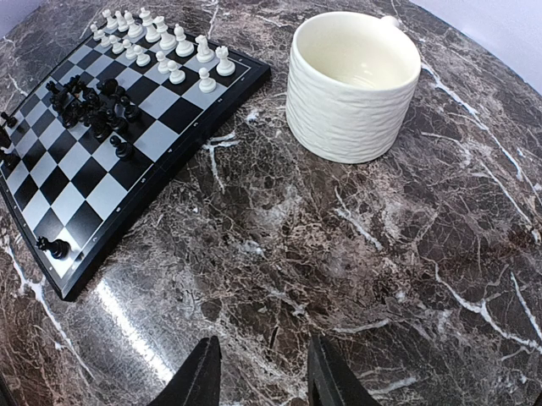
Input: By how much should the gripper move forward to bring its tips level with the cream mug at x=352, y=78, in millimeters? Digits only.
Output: 188
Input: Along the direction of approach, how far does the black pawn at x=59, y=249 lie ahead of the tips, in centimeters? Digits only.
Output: 10.1
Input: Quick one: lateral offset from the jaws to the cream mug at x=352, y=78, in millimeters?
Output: right: 75
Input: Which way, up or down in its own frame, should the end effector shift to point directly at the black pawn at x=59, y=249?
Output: down
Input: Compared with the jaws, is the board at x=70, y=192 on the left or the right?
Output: left
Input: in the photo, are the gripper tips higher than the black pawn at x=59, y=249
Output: no
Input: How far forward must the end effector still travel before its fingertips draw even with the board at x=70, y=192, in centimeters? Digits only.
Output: 14.5
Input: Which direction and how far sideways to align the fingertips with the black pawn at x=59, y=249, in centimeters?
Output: left: 17.0
